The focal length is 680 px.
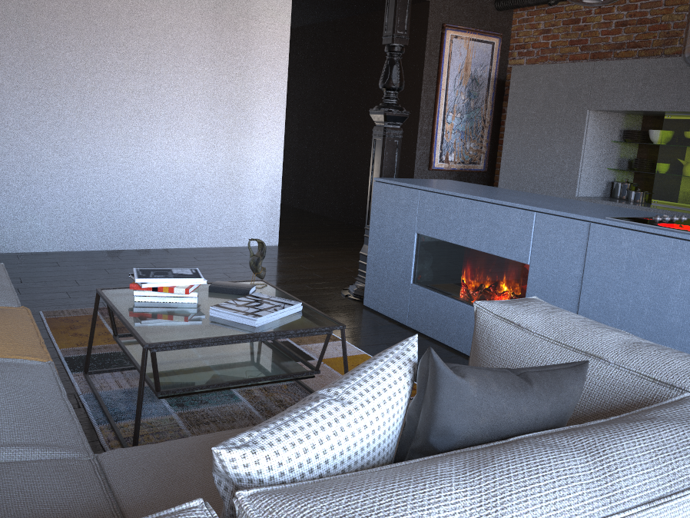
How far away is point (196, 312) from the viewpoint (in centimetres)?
258

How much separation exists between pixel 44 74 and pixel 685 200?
16.4ft

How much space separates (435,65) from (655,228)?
4668 mm

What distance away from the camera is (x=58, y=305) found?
3949 mm

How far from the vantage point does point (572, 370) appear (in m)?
1.39

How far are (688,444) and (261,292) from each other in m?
2.04

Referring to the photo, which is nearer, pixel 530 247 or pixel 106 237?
pixel 530 247

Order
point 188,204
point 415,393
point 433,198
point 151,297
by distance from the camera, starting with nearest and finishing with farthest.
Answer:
point 151,297, point 415,393, point 433,198, point 188,204

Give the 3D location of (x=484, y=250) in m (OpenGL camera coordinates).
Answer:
(0.70, 0.04, -3.44)

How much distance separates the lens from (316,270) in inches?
215

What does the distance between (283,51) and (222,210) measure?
153 centimetres

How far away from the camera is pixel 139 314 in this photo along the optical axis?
8.20 feet

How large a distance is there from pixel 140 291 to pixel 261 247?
1.94 ft

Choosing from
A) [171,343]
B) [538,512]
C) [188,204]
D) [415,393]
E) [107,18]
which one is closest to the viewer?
[538,512]

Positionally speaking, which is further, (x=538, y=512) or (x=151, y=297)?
(x=151, y=297)

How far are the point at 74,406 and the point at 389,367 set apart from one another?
6.09 feet

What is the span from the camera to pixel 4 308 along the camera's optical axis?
101 inches

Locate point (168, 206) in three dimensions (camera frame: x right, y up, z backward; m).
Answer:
(-1.51, 0.45, -5.80)

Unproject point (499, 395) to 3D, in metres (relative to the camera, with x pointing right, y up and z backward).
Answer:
(0.27, -0.24, -1.20)

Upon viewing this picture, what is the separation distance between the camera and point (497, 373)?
4.09 feet

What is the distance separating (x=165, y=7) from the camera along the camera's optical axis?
546 cm

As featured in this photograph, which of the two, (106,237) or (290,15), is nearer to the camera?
(106,237)

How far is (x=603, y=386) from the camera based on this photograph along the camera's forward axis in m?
1.64
